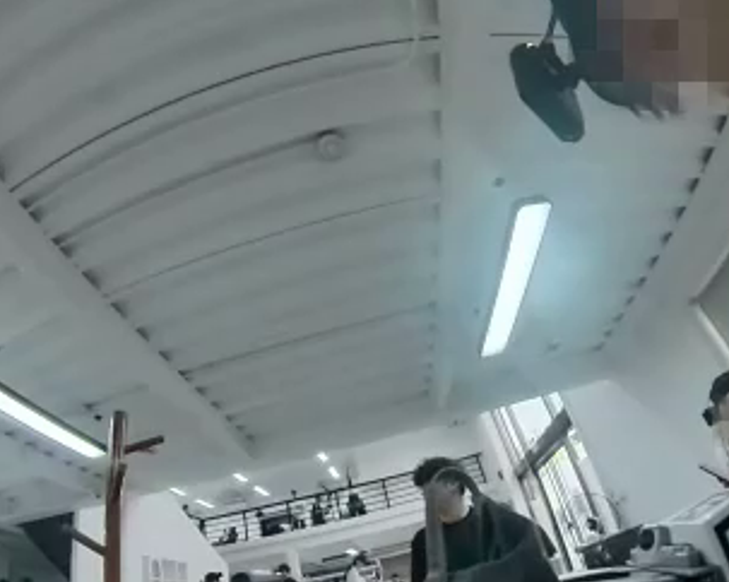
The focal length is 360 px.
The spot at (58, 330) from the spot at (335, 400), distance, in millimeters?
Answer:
2207 mm.
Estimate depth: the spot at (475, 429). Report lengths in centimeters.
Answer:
607.0 cm.
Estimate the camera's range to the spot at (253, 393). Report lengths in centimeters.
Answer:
273.7 cm.
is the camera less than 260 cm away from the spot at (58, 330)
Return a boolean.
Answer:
True
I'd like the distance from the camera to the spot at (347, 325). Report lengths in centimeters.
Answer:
247.8 cm.
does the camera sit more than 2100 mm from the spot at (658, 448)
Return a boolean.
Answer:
True
